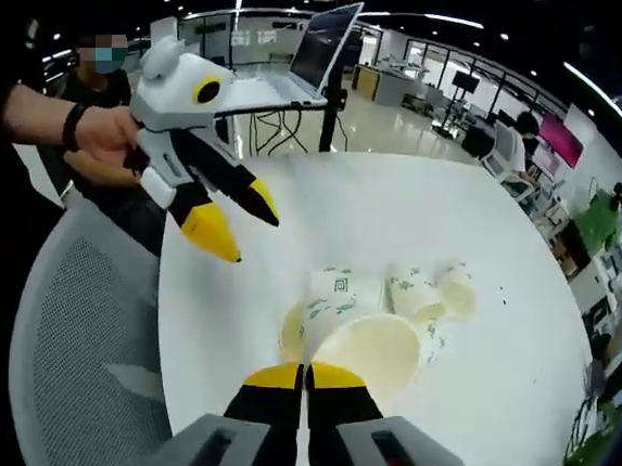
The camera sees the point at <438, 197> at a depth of 53 centimetres.
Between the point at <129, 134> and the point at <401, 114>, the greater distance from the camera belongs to the point at <401, 114>.
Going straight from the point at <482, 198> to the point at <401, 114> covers 375 centimetres.
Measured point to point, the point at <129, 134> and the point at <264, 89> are 43 centimetres apart.
